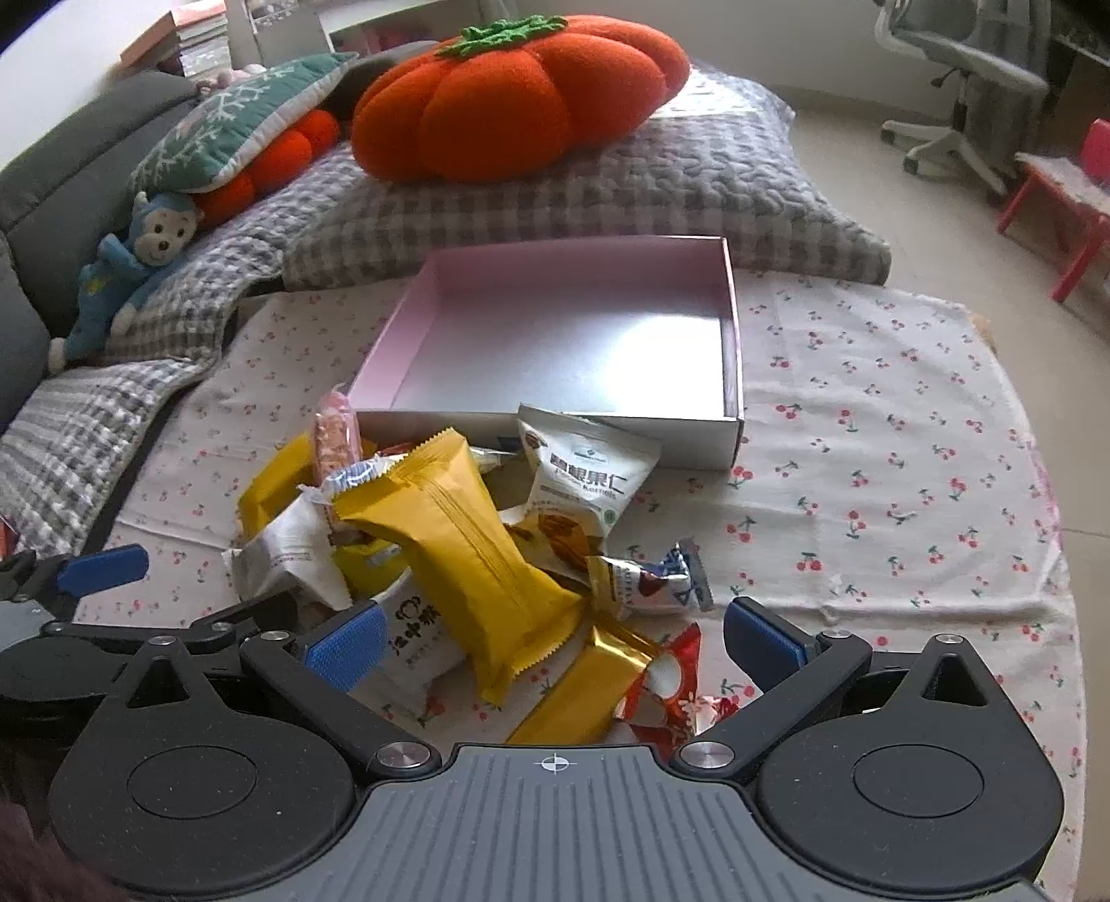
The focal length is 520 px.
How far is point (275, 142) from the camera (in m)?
0.59
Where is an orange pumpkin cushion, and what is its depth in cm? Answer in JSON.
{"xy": [503, 98], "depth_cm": 35.1}
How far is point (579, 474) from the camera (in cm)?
26.1
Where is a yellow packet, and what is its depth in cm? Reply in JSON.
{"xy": [503, 608], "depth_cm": 22.0}
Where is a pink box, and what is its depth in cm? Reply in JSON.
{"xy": [622, 333], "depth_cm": 38.2}
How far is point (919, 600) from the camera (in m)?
0.23
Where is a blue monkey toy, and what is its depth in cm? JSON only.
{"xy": [152, 242], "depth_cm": 50.6}
